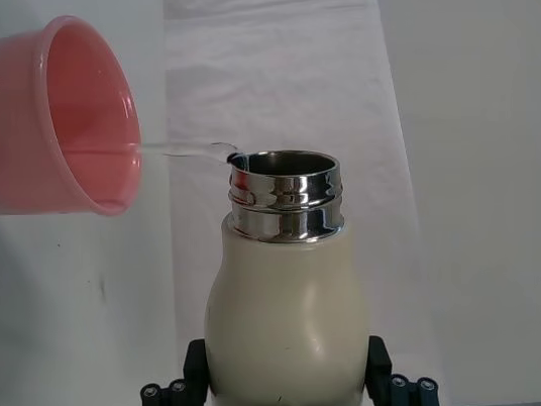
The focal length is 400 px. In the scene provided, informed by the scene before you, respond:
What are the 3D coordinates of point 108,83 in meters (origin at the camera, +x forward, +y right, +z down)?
(0.161, -0.065, -0.048)

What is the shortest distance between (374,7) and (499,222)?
45.8cm

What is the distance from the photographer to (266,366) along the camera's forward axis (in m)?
0.144

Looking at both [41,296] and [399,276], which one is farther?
[399,276]

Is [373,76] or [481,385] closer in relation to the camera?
[373,76]

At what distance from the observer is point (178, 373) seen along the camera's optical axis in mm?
418

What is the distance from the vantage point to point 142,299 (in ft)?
1.161

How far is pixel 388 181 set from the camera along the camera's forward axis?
0.525m

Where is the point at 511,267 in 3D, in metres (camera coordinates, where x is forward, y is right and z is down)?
(0.727, 0.447, 0.119)

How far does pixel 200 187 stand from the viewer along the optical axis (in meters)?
0.544

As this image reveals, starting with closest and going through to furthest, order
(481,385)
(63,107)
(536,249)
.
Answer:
(63,107)
(481,385)
(536,249)

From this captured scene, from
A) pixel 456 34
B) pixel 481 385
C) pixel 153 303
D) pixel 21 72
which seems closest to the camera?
pixel 21 72

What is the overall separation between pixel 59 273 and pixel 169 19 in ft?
1.625

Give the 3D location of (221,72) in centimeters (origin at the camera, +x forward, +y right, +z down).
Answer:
(58.6, -7.1, -18.9)

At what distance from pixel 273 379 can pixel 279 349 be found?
0.012m

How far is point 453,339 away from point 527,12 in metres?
0.688

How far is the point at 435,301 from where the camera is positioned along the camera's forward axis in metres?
0.728

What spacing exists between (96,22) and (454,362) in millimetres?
730

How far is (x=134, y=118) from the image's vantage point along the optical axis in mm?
172

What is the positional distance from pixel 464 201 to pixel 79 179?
76.3cm

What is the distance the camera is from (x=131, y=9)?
1.394 ft

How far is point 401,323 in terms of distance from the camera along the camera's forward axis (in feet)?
1.558

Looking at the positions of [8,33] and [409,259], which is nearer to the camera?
[8,33]
